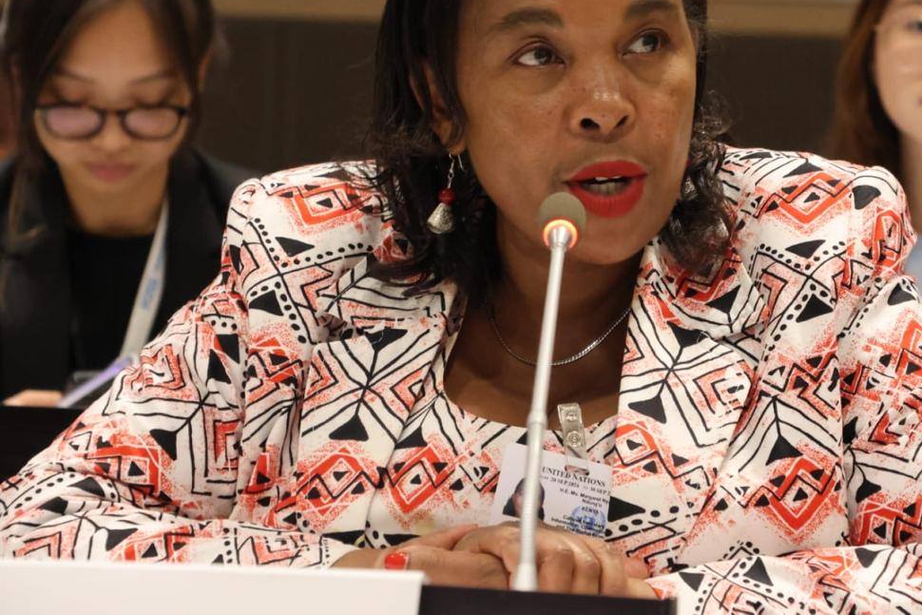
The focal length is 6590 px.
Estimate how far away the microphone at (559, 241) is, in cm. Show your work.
Opposite edges: (564, 193), (534, 591)
Real span across the view: about 25.0 cm
Span in pixels = sqrt((564 - 534)^2 + (591 - 193)^2) = 399 px
Depth = focal length * real span / span in pixels = 6590 * 25.0 / 399 = 412.9 cm
